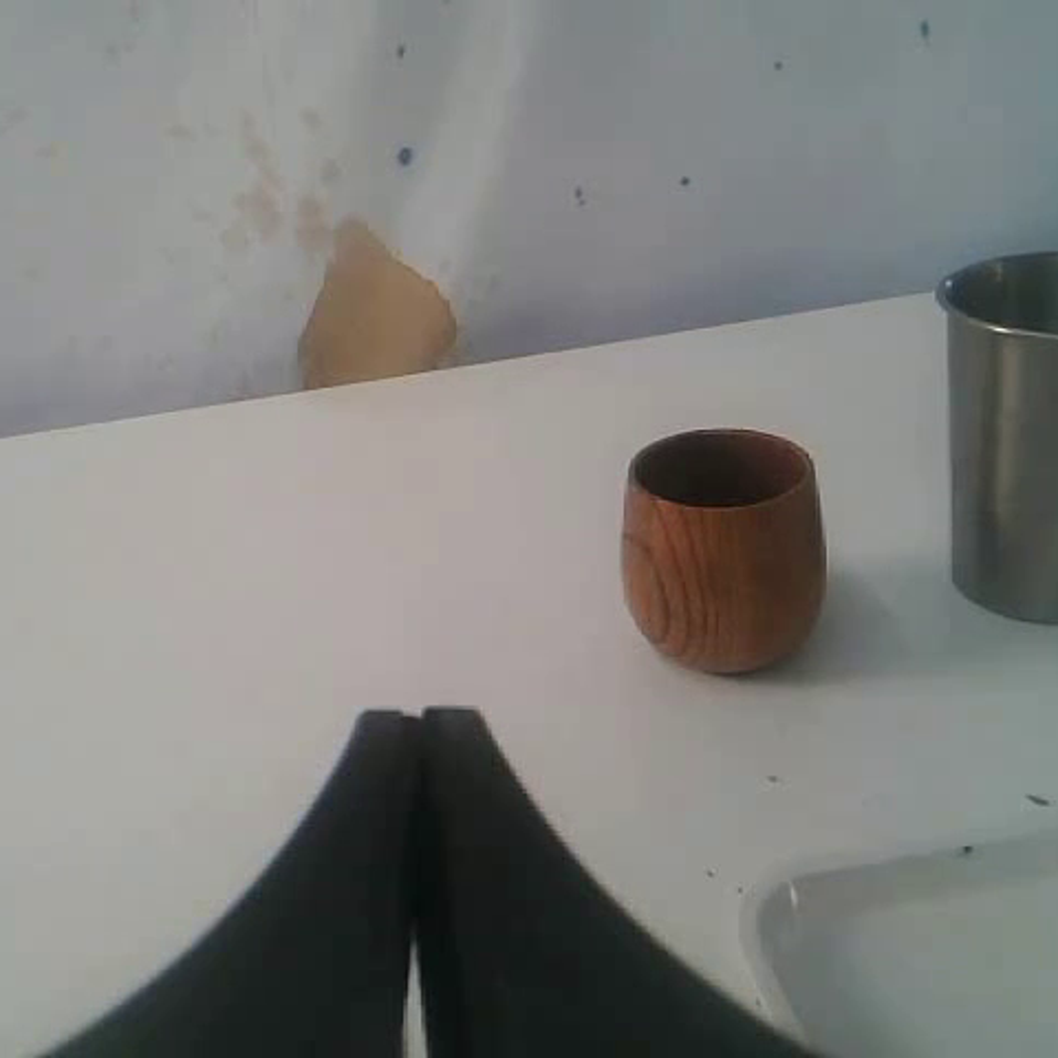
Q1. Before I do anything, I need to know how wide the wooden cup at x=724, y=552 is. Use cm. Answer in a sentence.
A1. The wooden cup at x=724, y=552 measures 7.2 cm across.

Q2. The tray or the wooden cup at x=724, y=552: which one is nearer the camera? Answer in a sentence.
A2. Between the tray and the wooden cup at x=724, y=552, the lens is nearest to the tray.

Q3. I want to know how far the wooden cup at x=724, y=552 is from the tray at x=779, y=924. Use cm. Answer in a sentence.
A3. The wooden cup at x=724, y=552 and the tray sit about 12.1 cm from each other.

